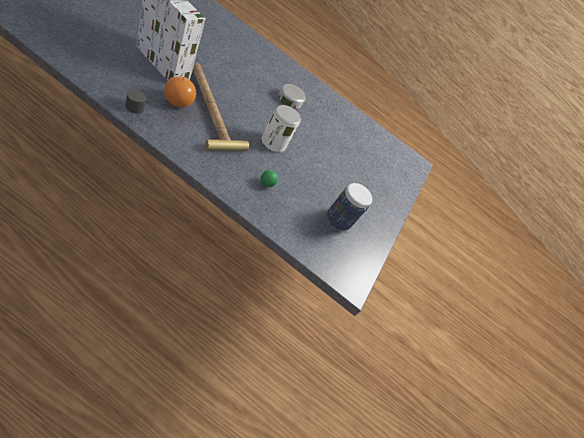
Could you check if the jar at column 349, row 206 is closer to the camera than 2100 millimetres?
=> yes
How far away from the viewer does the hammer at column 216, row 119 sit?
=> 1018 millimetres
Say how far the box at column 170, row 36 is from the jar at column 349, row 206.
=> 627 millimetres
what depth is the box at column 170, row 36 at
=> 986 millimetres
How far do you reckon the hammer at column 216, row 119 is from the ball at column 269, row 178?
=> 228 millimetres
